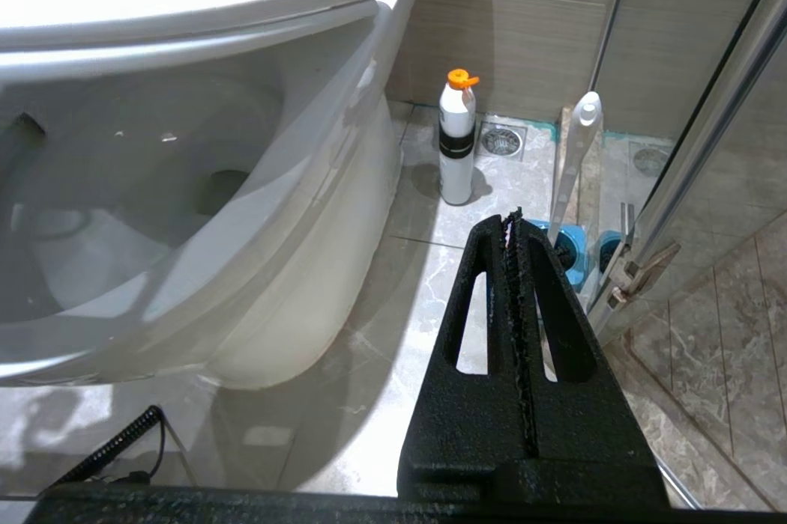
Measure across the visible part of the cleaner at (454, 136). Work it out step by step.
True size ≈ 6.1 cm
Edge pixels: (438, 136), (475, 138)
Size in the image = √((475 - 438)² + (138 - 136)²) = 37 px
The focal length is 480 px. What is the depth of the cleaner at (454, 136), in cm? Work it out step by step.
Depth = focal length × true size / size in the image = 480 × 6.1 / 37 = 79.1 cm
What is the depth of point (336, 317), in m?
0.76
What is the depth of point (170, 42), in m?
0.29
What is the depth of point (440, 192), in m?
0.96
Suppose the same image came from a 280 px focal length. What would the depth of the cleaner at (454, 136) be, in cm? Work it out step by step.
Depth = focal length × true size / size in the image = 280 × 6.1 / 37 = 46.2 cm
